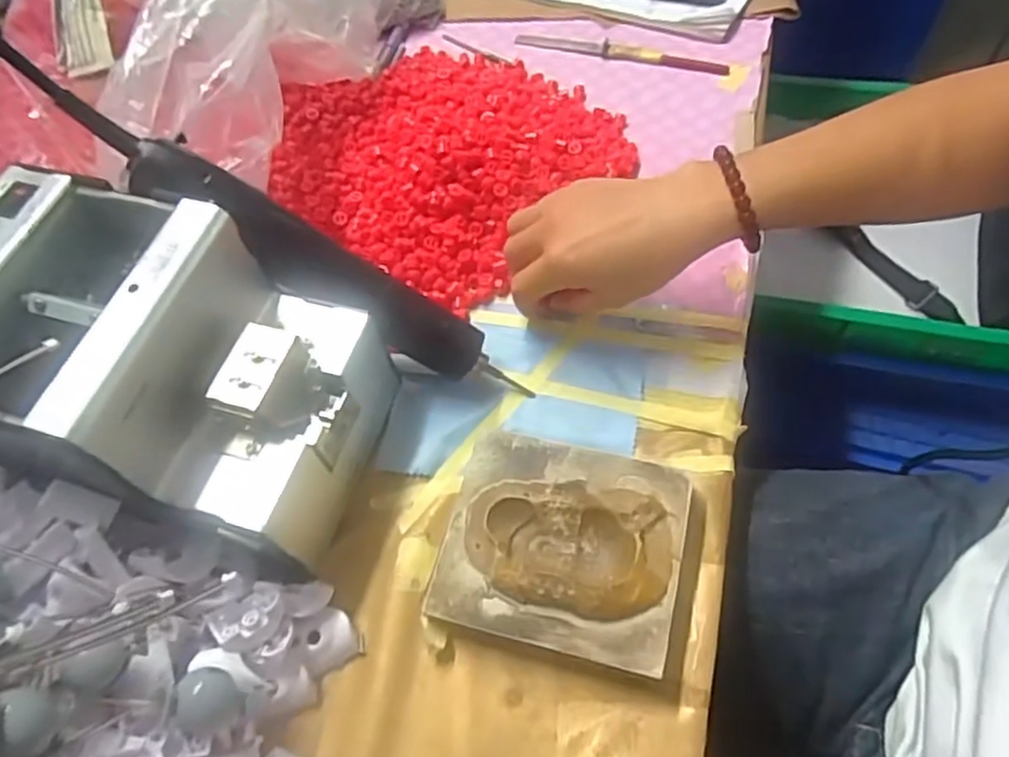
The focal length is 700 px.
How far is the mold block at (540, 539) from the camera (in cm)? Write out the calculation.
Edges: (451, 515), (680, 579)
True size across the line of sight ≈ 12.0 cm
Size in pixels = √((680 − 451)² + (579 − 515)²) = 238 px
Distance = focal length × true size ÷ size in pixels = 700 × 12.0 ÷ 238 = 35.3 cm
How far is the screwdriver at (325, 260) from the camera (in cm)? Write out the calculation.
Edges: (138, 149), (531, 397)
True size across the line of sight ≈ 25.3 cm
Size in pixels = √((531 − 138)² + (397 − 149)²) = 465 px
Distance = focal length × true size ÷ size in pixels = 700 × 25.3 ÷ 465 = 38.1 cm
